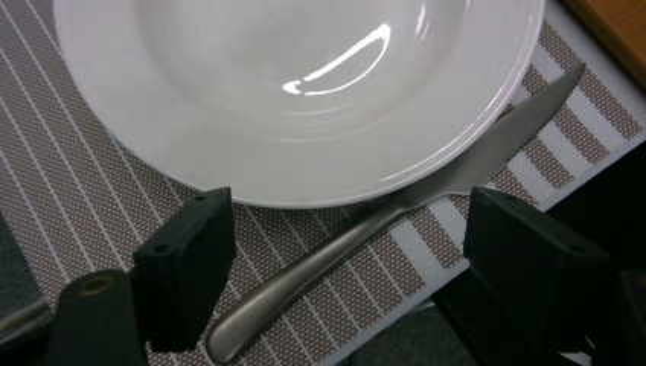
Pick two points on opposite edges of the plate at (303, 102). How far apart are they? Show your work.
Real size ≈ 16.9 cm
Edge pixels: (89, 104), (505, 104)
Size in the image = 505 - 89 = 416 px
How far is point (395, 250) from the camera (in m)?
0.155
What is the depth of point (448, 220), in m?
0.158
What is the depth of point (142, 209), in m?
0.159
